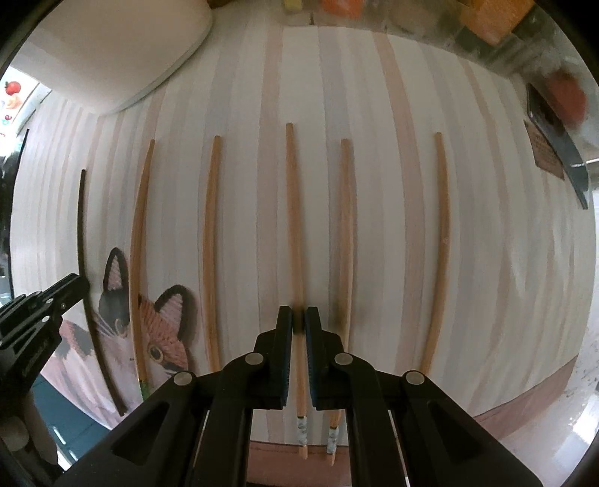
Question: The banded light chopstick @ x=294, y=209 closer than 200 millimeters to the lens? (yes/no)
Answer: yes

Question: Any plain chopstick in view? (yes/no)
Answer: yes

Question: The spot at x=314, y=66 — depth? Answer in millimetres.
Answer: 106

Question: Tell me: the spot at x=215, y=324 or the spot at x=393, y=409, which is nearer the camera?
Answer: spot at x=393, y=409

